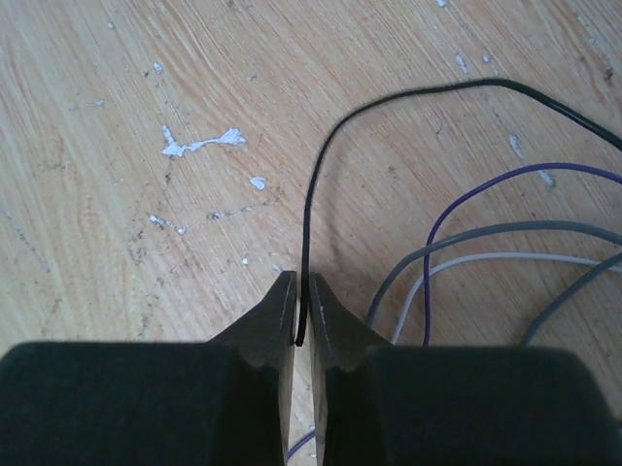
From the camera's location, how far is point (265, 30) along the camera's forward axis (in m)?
0.17

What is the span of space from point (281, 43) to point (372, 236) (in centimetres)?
9.2

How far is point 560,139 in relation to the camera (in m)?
0.14

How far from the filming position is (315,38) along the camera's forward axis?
0.526ft

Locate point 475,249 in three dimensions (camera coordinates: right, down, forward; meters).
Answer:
(0.061, 0.005, 0.143)

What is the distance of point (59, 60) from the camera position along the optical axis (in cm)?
18.9

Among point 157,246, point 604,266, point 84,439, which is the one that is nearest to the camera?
point 84,439

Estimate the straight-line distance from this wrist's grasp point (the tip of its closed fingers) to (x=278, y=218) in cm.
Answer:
2.9

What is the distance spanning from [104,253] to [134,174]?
0.04m

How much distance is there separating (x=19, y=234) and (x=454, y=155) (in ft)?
0.69

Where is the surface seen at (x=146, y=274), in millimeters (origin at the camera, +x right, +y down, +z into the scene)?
(-76, 18, 173)

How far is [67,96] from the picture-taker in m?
0.19

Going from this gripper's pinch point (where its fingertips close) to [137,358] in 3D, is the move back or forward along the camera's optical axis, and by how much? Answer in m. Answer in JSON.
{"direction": "back", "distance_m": 0.116}

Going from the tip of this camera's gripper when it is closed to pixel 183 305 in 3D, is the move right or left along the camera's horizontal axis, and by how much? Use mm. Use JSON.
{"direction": "left", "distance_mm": 52}

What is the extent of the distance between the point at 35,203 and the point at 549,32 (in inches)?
9.43

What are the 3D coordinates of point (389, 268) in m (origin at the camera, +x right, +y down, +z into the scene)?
(0.030, 0.013, 0.149)

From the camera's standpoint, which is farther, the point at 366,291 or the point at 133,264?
the point at 133,264

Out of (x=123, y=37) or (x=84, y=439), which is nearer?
(x=84, y=439)

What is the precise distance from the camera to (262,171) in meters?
0.16

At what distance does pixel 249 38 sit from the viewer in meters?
0.17

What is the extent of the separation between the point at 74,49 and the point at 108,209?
3.30 inches

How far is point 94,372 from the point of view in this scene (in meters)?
0.03

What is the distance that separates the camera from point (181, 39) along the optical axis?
0.17m

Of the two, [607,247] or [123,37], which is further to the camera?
[123,37]

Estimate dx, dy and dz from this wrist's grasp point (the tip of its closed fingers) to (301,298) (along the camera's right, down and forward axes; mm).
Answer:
(1, 7, 5)

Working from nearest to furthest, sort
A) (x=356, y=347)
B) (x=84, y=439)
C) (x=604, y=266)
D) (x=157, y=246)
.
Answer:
1. (x=84, y=439)
2. (x=356, y=347)
3. (x=604, y=266)
4. (x=157, y=246)

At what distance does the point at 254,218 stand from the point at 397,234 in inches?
2.37
